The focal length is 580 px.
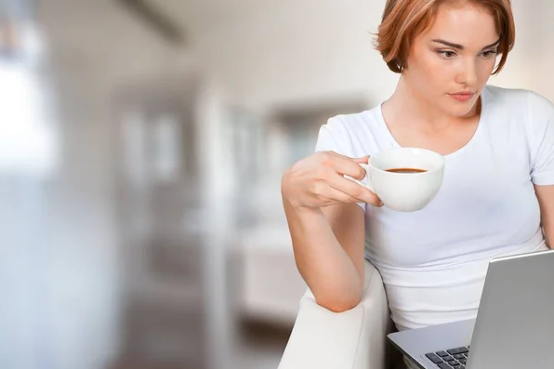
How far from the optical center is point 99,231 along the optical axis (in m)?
2.87

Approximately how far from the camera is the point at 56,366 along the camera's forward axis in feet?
8.31

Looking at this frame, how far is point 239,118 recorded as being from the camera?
2775mm

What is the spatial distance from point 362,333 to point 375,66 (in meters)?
1.48

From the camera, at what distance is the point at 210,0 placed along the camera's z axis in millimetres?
2695

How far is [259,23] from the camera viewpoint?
8.50 feet

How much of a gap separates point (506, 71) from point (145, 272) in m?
1.94

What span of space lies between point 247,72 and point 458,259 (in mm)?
1837

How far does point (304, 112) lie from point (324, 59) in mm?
244

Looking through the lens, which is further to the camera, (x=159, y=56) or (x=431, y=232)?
(x=159, y=56)

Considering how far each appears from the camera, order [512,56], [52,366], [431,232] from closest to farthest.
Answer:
1. [431,232]
2. [512,56]
3. [52,366]

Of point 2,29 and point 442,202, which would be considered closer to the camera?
point 442,202

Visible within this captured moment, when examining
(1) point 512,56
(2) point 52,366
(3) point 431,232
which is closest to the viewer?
(3) point 431,232

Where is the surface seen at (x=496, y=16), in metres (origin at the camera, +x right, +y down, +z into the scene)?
(0.36, -0.27, 0.95)

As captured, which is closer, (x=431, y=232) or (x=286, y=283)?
(x=431, y=232)

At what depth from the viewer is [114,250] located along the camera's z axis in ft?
9.43

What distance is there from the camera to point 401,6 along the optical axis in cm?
97

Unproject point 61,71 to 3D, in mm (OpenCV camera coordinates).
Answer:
(-1031, -544, 2787)

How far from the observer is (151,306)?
2.83m

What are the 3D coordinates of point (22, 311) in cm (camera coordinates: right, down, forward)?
(-112, 56, 256)

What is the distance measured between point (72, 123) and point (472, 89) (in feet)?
7.45

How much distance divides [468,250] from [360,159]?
392 mm

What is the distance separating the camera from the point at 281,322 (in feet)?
8.87
